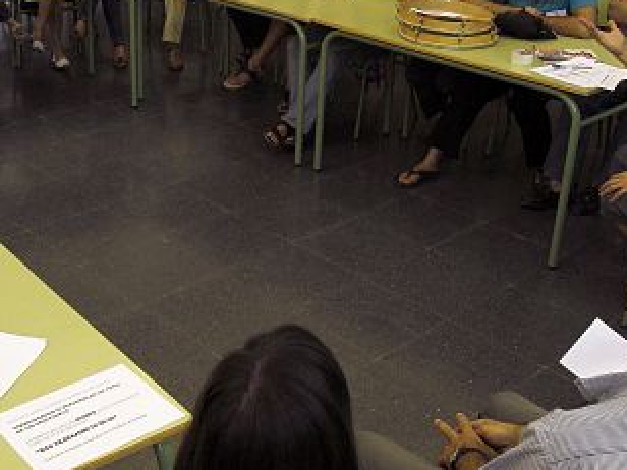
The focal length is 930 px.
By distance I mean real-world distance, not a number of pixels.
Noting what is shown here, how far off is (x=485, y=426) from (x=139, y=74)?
4074 millimetres

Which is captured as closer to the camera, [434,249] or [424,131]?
[434,249]

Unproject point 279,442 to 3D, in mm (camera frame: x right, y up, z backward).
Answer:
(-40, -231, -1040)

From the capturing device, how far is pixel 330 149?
5.27m

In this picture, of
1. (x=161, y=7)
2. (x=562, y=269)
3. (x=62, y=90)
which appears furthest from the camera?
(x=161, y=7)

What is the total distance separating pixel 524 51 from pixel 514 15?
32 centimetres

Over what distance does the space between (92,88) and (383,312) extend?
10.3 ft

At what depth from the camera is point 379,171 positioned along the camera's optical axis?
502cm

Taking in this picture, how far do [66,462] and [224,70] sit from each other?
4957 millimetres

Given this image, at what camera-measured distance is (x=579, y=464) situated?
1576 mm

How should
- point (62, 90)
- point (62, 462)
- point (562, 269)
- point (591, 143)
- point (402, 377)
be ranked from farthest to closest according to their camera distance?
point (62, 90)
point (591, 143)
point (562, 269)
point (402, 377)
point (62, 462)

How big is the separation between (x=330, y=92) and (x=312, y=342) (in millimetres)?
4425

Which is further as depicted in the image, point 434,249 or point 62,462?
point 434,249

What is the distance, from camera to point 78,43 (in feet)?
22.3

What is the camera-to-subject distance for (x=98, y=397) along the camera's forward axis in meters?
1.84

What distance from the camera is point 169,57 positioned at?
262 inches

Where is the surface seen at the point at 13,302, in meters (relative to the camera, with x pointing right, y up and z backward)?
(-0.72, -0.16, -2.14)

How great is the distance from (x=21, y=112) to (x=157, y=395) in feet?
13.4

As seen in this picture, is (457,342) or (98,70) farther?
(98,70)

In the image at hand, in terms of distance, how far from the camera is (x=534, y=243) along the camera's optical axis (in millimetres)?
4336

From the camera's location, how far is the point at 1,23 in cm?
727

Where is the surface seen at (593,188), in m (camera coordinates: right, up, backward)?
(1.36, 0.24, -4.79)

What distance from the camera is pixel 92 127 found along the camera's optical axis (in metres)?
5.35
